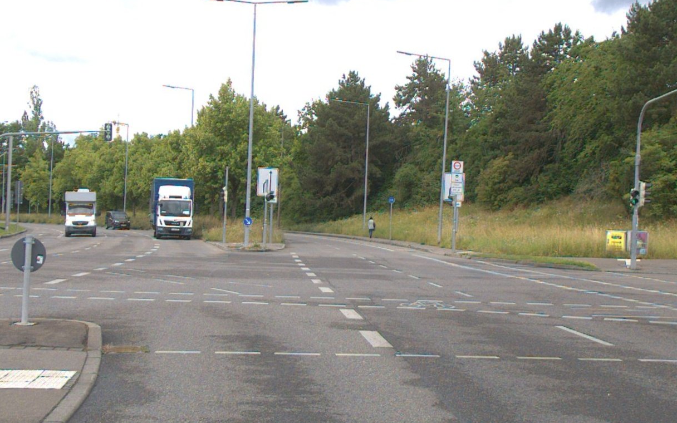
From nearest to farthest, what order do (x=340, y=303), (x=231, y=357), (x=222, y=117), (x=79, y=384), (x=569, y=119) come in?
(x=79, y=384)
(x=231, y=357)
(x=340, y=303)
(x=222, y=117)
(x=569, y=119)

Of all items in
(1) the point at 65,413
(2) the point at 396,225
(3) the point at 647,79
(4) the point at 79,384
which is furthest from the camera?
(2) the point at 396,225

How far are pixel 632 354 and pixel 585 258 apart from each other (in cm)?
2848

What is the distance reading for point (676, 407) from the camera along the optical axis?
7.68 m

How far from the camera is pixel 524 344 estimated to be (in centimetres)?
1134

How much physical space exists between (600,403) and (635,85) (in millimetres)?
50787

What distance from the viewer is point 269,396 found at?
7.66 m

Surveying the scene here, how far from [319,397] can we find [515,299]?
11.3 m

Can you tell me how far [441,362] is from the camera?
32.2ft

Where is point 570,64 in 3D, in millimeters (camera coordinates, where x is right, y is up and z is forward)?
(17278, 10429, 68098)

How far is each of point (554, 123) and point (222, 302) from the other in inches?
1971

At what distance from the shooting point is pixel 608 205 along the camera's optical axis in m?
59.7

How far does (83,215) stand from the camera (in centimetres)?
5916

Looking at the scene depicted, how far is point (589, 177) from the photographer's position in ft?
215

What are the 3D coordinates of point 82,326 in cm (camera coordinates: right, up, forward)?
(-313, -134, 1083)

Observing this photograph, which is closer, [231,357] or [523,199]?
[231,357]

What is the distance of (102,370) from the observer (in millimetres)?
8661

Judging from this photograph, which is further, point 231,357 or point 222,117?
point 222,117

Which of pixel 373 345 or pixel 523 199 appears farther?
pixel 523 199

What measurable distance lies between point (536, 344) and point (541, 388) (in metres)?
3.04

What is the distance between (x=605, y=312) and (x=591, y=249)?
24.5m

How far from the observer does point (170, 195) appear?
57579mm

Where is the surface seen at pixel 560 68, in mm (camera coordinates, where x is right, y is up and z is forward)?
(15366, 9454, 63283)
